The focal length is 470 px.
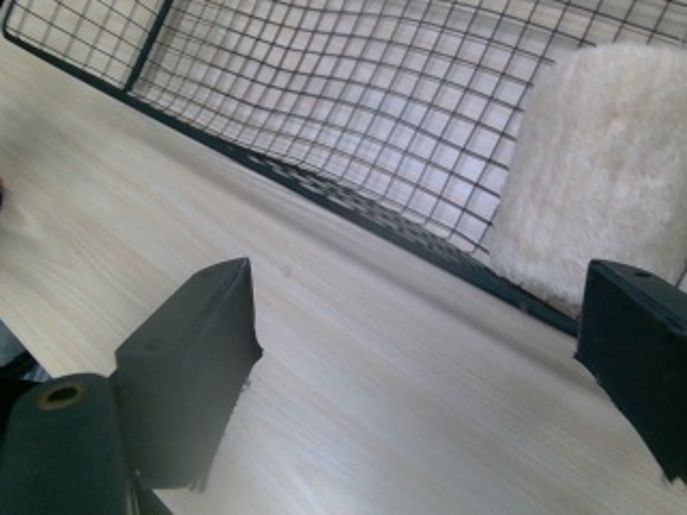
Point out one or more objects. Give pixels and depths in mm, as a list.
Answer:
- roll [612,159]: 131 mm

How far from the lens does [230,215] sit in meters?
0.275

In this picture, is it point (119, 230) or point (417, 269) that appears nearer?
point (417, 269)

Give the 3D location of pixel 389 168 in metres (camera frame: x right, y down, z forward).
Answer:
(0.023, -0.044, 0.232)

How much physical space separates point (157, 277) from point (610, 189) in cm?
25.4

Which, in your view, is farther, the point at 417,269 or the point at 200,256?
the point at 200,256

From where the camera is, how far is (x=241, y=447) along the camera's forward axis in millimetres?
250

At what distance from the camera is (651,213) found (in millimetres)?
128

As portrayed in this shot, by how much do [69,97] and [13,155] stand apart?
0.233 feet

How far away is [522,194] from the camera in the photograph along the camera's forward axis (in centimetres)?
14.9

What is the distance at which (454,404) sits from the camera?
0.662 feet

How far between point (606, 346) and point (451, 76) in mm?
173

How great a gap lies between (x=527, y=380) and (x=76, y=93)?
36.9cm

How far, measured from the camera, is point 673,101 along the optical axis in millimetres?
125

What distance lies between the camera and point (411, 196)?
224 mm

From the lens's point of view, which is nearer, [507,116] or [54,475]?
[54,475]

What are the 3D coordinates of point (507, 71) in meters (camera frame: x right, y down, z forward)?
(0.076, -0.086, 0.210)

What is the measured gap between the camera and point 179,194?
11.69 inches
